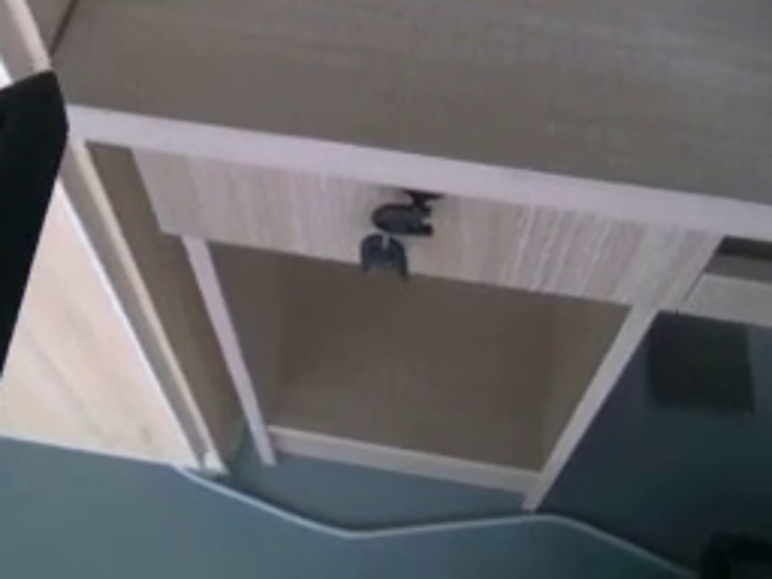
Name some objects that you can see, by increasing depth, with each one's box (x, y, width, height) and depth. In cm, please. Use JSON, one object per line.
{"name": "black plastic object", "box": [371, 190, 69, 48], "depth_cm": 46.4}
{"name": "black plastic object", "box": [359, 232, 51, 48], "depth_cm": 48.9}

